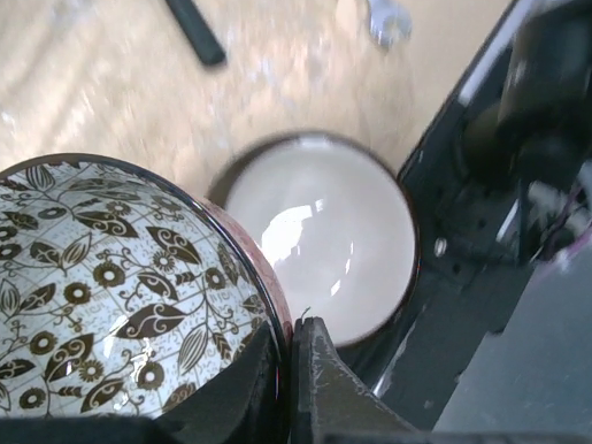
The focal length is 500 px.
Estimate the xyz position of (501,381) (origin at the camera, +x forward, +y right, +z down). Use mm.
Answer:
(345, 149, 115)

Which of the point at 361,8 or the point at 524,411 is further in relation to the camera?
the point at 361,8

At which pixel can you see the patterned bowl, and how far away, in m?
(97, 286), 0.177 m

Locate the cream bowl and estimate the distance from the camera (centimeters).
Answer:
(327, 235), 29.4 centimeters

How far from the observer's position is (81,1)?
339mm

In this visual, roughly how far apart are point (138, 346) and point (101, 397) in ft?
0.071

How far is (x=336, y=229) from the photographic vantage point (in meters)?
0.294

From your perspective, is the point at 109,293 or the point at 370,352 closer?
the point at 109,293

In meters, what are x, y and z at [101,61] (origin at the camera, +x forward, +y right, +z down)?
(0.335, -0.127, -0.105)

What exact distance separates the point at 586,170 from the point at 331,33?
0.230m

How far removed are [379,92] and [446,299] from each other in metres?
0.160

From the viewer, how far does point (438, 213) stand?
0.355 metres

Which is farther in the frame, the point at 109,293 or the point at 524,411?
the point at 524,411

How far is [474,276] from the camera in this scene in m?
0.352

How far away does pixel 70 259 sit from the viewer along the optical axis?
0.171m

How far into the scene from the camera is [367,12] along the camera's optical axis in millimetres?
381

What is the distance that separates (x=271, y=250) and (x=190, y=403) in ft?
0.673

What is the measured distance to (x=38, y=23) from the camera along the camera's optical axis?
13.04 inches

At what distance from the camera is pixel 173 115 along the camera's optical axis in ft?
1.110
